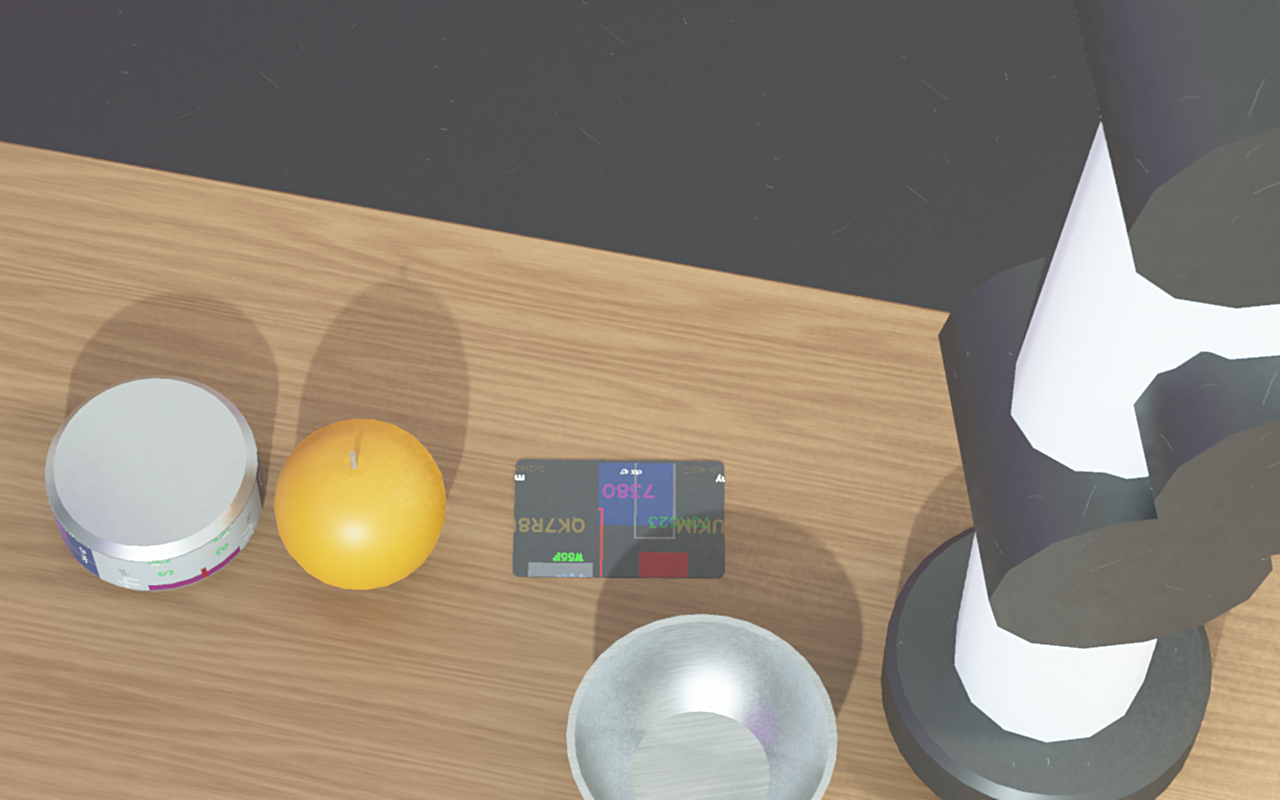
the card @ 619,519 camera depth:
1.32m
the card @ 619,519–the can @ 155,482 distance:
0.19m
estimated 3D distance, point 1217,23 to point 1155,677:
0.43m
